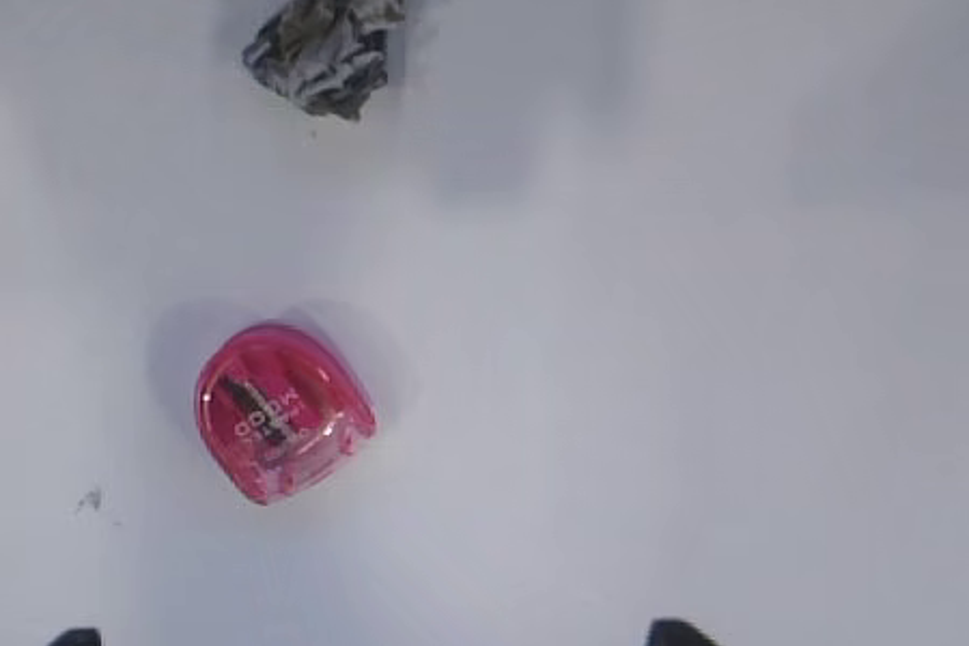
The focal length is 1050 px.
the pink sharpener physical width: 3.8 centimeters
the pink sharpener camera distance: 25.0 centimeters
